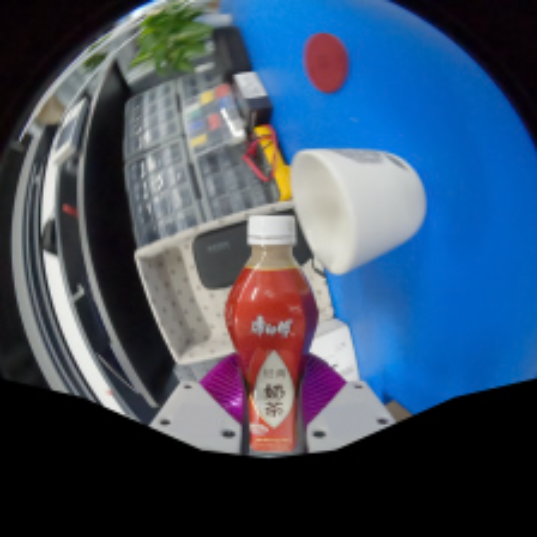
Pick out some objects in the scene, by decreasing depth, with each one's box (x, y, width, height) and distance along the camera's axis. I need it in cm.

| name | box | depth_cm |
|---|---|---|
| clear plastic organizer box | [197, 144, 83, 74] | 46.3 |
| clear plastic organizer box | [125, 141, 79, 106] | 43.8 |
| clear plastic organizer box | [125, 82, 57, 79] | 40.6 |
| clear plastic organizer box | [182, 84, 65, 74] | 38.6 |
| black case | [192, 221, 120, 69] | 37.3 |
| yellow multimeter | [254, 125, 38, 76] | 36.5 |
| small white box | [312, 319, 48, 62] | 36.0 |
| white cup | [290, 149, 137, 124] | 9.4 |

